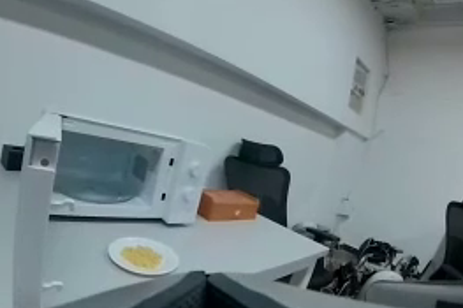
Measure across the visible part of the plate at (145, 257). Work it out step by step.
True size ≈ 15.4 cm
Edge pixels: (107, 251), (179, 262)
Size in pixels = √((179 - 107)² + (262 - 251)²) = 73 px
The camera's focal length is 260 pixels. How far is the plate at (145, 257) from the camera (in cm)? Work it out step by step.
Depth = focal length · true size / size in pixels = 260 · 15.4 / 73 = 54.8 cm
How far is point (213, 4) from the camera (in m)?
1.388
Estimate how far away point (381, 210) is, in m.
2.844
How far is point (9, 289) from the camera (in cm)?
31.7
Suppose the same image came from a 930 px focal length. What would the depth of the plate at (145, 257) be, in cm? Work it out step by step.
Depth = focal length · true size / size in pixels = 930 · 15.4 / 73 = 196.2 cm
